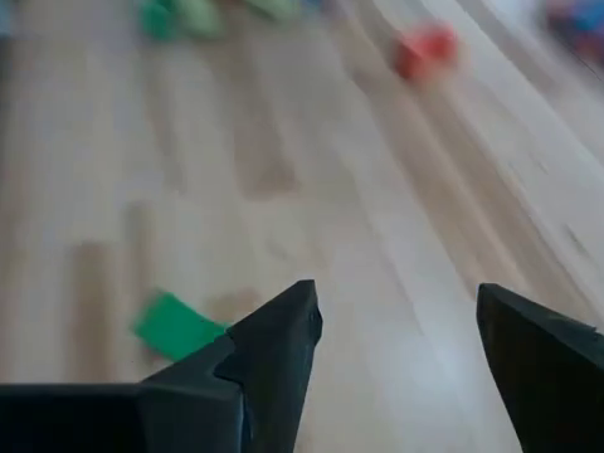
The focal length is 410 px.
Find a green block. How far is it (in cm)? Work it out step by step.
Position in the image: (171, 327)
Edges: (164, 356), (190, 309)
Size in pixels = sqrt((190 - 164)**2 + (356 - 309)**2) = 54 px
Real size ~ 3.2 cm
Distance from the camera = focal length * real size / size in pixels = 410 * 3.2 / 54 = 24.3 cm
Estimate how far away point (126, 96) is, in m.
0.38
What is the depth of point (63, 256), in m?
0.29
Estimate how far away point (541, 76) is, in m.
0.43
